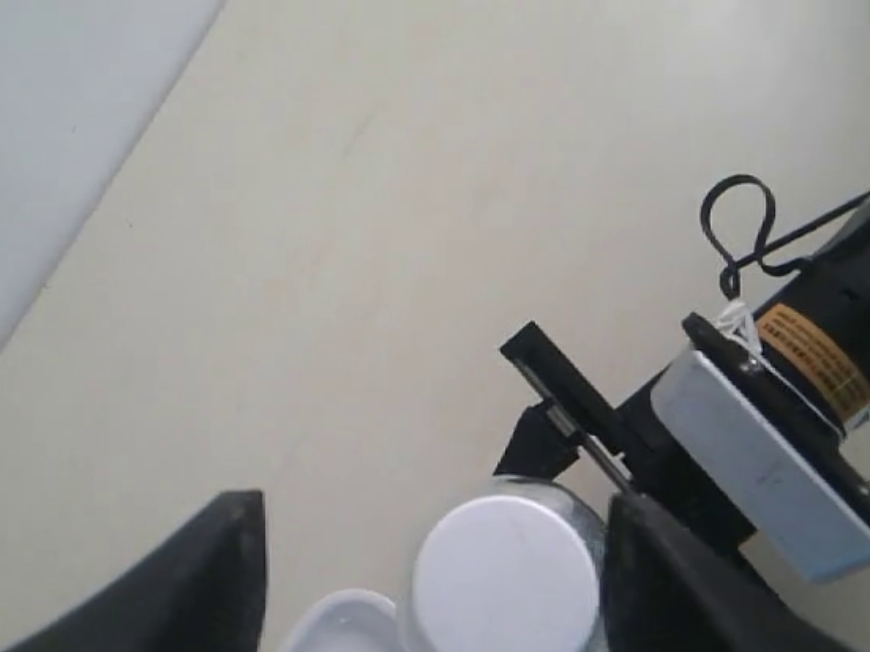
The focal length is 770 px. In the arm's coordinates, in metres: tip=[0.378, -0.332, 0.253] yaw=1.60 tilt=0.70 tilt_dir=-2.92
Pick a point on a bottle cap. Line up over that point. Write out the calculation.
Bottle cap: at (504, 589)
Where the gripper would land: (477, 566)
Gap right in the picture ≈ 0.006 m
Gap up in the picture ≈ -0.004 m
Picture right, in the arm's axes = (cos(yaw), sin(yaw)) = (cos(1.60), sin(1.60)) = (-0.029, 1.000)
Picture up, in the arm's axes = (-sin(yaw), cos(yaw)) = (-1.000, -0.029)
Move = gap right × picture right + gap up × picture up = 0.006 × (-0.029, 1.000) + (-0.004) × (-1.000, -0.029) = (0.004, 0.006) m
New position = tip + move = (0.378, -0.332) + (0.004, 0.006) = (0.382, -0.326) m
Length of the move = √(0.004² + 0.006²) = 0.007 m
Lined up before moving (within 0.02 m)? 0.007 < 0.02, so yes
